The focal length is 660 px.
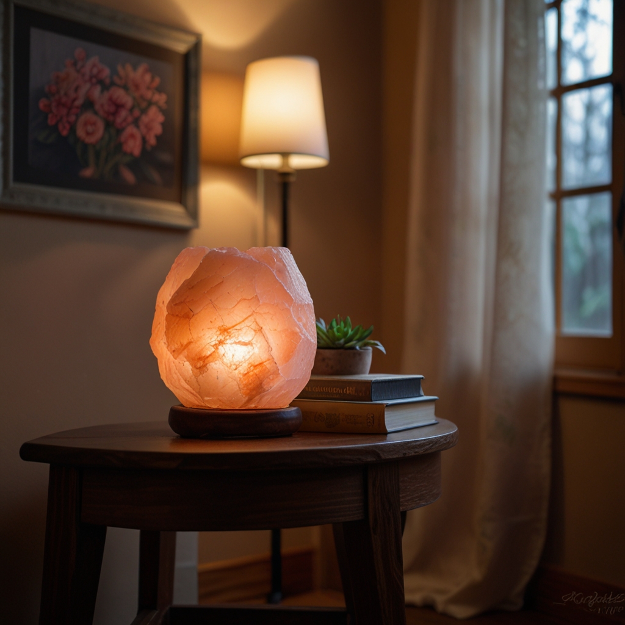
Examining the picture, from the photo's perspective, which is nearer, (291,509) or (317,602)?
(291,509)

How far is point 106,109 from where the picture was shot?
5.49ft

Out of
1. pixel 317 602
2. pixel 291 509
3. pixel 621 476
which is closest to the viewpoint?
pixel 291 509

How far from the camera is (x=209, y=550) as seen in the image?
191cm

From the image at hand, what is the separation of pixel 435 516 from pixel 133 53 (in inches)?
61.9

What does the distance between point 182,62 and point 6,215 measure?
662mm

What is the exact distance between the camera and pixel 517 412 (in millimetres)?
1848

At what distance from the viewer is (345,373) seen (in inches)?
47.5

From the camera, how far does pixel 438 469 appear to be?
1.11 metres

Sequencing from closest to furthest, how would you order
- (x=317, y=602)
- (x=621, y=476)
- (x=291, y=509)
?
1. (x=291, y=509)
2. (x=621, y=476)
3. (x=317, y=602)

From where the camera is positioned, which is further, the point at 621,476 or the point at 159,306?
the point at 621,476

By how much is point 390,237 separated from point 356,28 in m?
0.74

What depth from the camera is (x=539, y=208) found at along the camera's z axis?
1.85 metres

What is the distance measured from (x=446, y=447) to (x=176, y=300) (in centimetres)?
49

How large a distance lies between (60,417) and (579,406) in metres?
1.37

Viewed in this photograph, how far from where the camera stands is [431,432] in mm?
1092

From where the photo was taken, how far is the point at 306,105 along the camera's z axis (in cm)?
182

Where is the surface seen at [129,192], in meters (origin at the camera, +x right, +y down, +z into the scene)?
(-0.48, -0.31, 1.72)

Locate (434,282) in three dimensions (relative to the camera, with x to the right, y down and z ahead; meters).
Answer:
(0.37, -0.09, 2.01)

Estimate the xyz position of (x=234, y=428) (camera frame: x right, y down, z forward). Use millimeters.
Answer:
(-118, 175, 985)

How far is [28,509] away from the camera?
1.53 metres

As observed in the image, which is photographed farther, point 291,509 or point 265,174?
point 265,174

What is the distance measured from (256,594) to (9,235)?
4.10 feet
